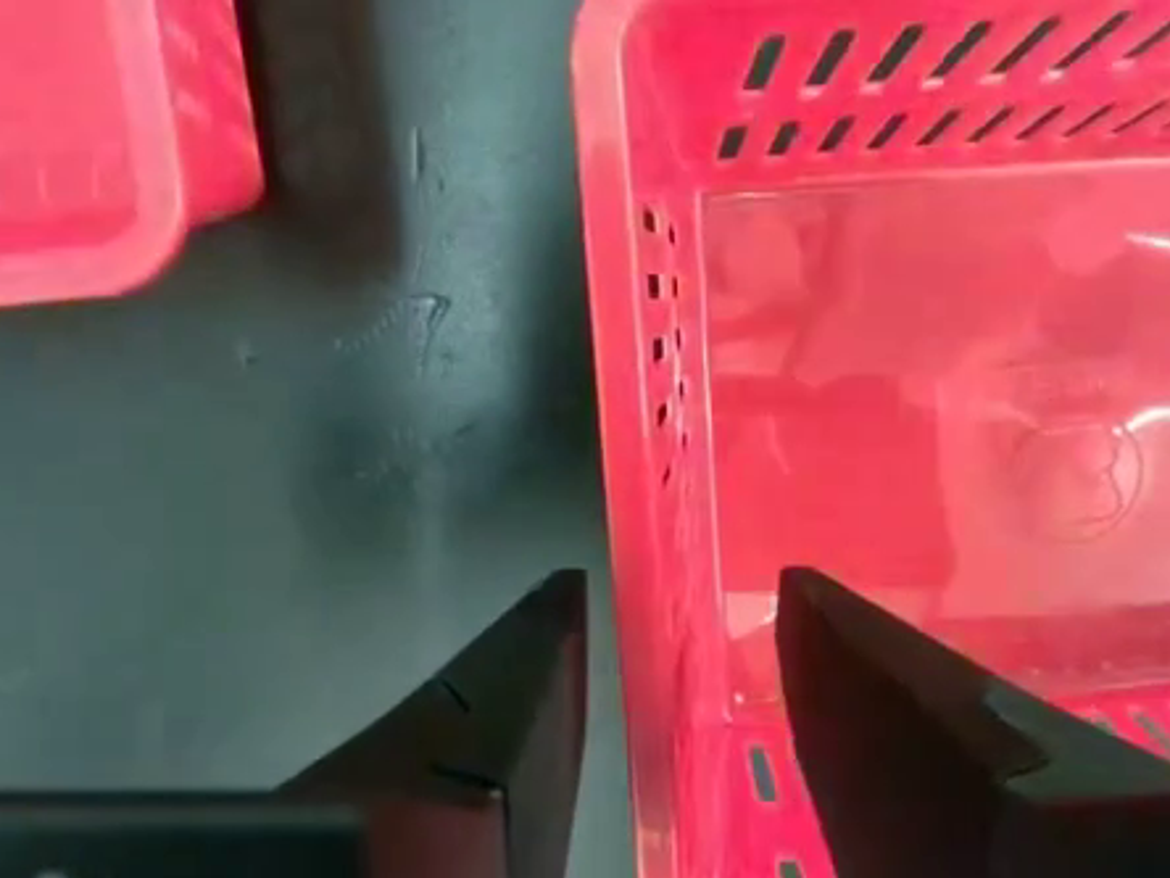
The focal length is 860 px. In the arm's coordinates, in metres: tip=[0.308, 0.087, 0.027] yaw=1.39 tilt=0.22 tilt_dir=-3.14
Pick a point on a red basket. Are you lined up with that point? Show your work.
Red basket: pixel (22, 135)
Going straight down, the gripper lands at: (700, 579)
Offset right in the picture ≈ -0.101 m
Offset up in the picture ≈ 0.065 m
Picture right, in the arm's axes = (cos(yaw), sin(yaw)) = (cos(1.39), sin(1.39)) = (0.180, 0.984)
Picture up, in the arm's axes = (-sin(yaw), cos(yaw)) = (-0.984, 0.180)
Move = offset right × picture right + offset up × picture up = -0.101 × (0.180, 0.984) + 0.065 × (-0.984, 0.180) = (-0.082, -0.088) m
Target = tip + move = (0.308, 0.087) + (-0.082, -0.088) = (0.226, -0.001) m
Distance to move = √((-0.082)² + (-0.088)²) = 0.120 m
Lined up (within 0.02 m)? 0.120 ≥ 0.02, so no
